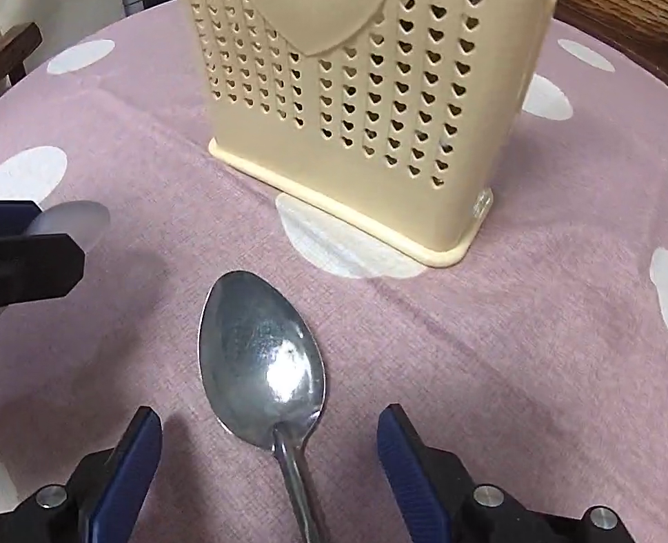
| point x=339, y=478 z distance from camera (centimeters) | 11 |
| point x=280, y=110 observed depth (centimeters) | 16 |
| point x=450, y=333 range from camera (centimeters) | 15 |
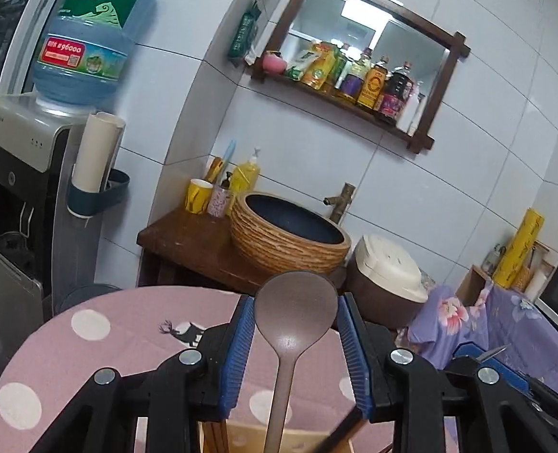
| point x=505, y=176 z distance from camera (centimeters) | 105 |
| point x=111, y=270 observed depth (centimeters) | 87 |
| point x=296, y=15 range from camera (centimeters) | 92 |
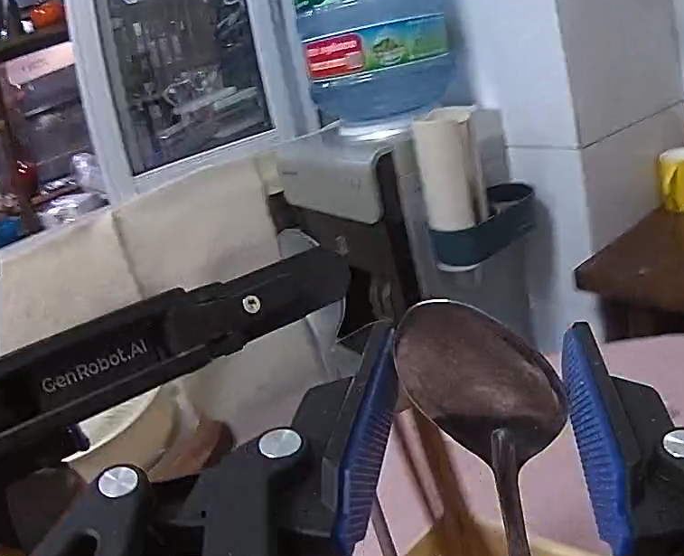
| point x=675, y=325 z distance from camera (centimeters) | 74 |
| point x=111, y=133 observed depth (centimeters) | 93 |
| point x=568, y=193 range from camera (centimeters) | 85 |
